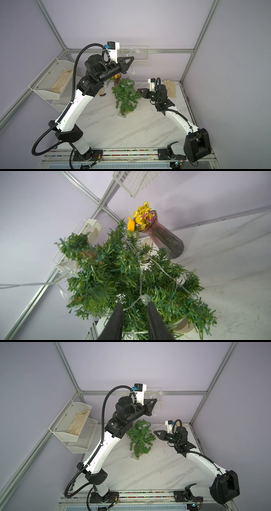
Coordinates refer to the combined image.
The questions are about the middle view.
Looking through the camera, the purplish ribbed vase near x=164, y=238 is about 39.6 cm away.
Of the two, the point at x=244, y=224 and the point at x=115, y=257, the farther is the point at x=244, y=224.
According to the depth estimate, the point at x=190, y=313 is 14.0 cm from the camera.
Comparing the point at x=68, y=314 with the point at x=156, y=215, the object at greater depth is the point at x=68, y=314.
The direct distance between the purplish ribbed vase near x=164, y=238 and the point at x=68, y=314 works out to 74.5 cm.
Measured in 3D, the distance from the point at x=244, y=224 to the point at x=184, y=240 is 19.4 cm.
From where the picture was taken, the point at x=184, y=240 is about 46.2 cm away.
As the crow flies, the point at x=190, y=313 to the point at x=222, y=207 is 42.6 cm.
